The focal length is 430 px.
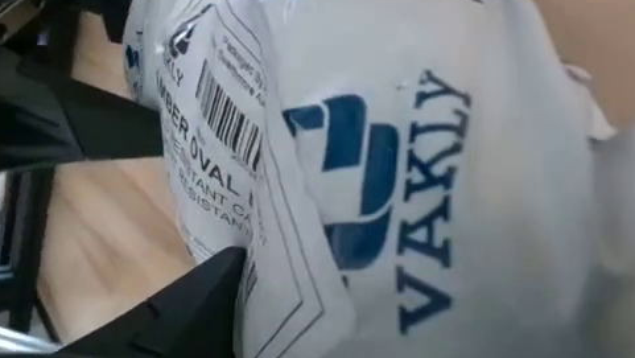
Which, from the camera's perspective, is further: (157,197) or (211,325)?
(157,197)

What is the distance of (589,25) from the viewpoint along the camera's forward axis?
11.3 cm

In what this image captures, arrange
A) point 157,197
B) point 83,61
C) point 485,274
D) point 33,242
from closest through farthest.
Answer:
point 485,274 < point 157,197 < point 83,61 < point 33,242

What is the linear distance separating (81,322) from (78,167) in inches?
5.07

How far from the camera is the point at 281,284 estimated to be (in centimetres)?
7.5

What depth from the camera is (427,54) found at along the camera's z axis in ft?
0.252

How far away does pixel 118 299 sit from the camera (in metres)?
0.296

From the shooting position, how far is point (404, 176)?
0.072 m

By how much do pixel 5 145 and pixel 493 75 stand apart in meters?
0.144

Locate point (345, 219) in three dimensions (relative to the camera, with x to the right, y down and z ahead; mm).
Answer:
(5, 7, 72)

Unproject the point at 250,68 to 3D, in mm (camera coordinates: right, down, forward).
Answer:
(-16, -26, 100)

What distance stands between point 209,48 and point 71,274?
12.84 inches

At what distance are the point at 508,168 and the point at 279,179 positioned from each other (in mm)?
39

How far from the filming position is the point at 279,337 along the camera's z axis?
0.242 feet

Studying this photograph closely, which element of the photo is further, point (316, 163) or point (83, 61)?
point (83, 61)

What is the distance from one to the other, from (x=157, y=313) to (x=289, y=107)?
0.042 m

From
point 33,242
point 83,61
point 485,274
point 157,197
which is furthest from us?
point 33,242

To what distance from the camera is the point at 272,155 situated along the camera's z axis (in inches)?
3.15

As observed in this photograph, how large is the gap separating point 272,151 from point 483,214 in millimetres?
38

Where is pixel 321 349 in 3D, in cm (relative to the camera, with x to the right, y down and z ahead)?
(0.1, 2.8, 7.0)

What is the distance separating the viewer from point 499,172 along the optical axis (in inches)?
2.75

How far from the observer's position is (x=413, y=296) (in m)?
0.067

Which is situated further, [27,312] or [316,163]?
[27,312]
